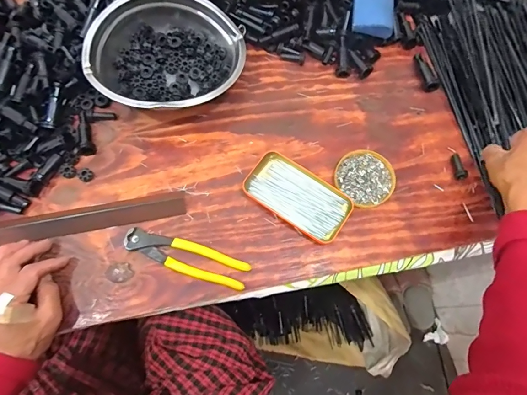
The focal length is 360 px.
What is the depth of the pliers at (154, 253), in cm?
46.6
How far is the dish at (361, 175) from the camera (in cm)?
51.4
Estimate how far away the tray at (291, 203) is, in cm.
49.8
